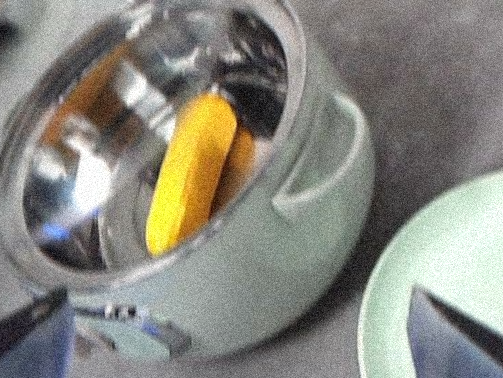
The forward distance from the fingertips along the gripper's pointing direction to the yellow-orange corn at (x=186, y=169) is twenty-seven centimetres.
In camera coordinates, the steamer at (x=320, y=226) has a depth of thirty-six centimetres.
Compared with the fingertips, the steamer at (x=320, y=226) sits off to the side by five centimetres to the right.
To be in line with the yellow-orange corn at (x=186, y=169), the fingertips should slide four centimetres to the left.
